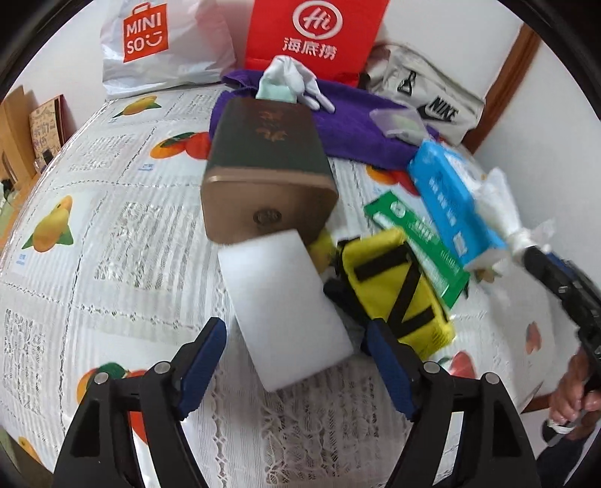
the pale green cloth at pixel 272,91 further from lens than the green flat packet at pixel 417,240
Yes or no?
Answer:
yes
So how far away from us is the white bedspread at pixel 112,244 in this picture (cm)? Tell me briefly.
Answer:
Its depth is about 13.5 cm.
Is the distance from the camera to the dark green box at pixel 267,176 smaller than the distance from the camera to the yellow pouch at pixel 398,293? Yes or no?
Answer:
yes
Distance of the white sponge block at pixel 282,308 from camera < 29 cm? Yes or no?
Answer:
yes
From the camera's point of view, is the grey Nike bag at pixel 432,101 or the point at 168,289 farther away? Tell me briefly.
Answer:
Probably the grey Nike bag at pixel 432,101.
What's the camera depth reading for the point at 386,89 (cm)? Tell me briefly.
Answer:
35.5 cm or so.
